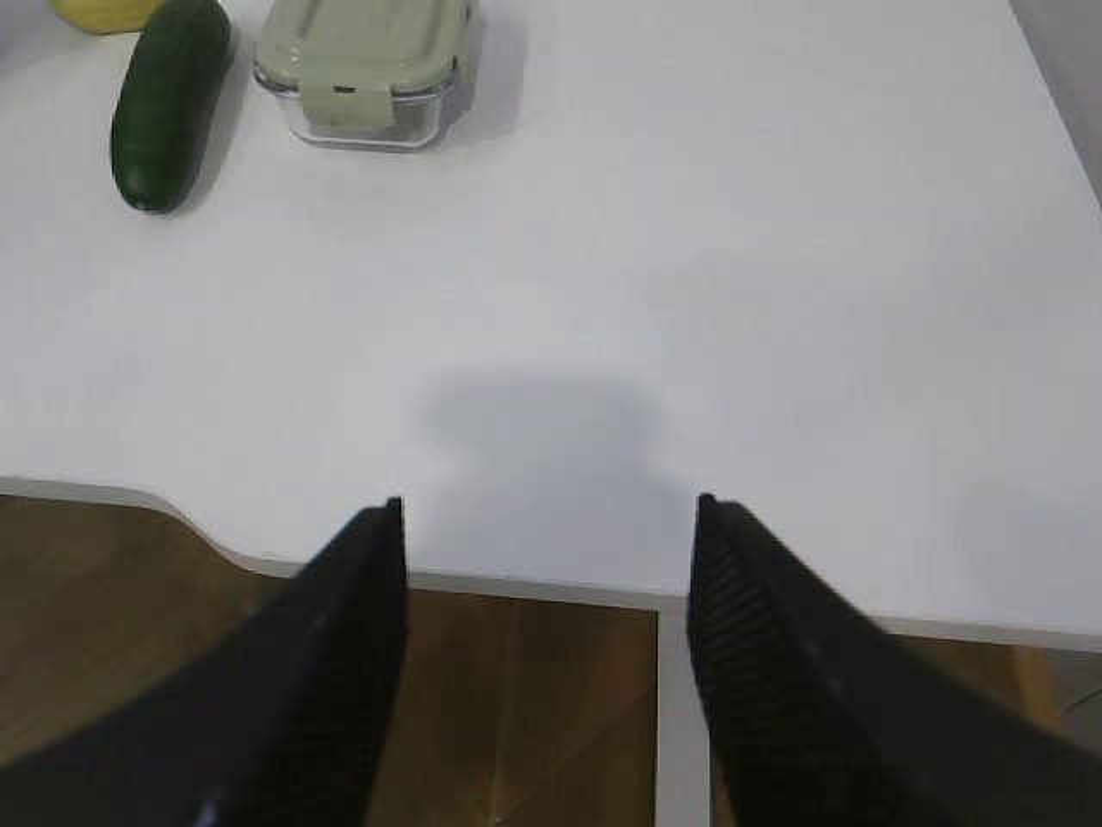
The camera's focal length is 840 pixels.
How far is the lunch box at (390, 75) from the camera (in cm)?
42.0
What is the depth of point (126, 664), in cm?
111.7
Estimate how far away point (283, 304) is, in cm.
40.6
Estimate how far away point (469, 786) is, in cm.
103.3
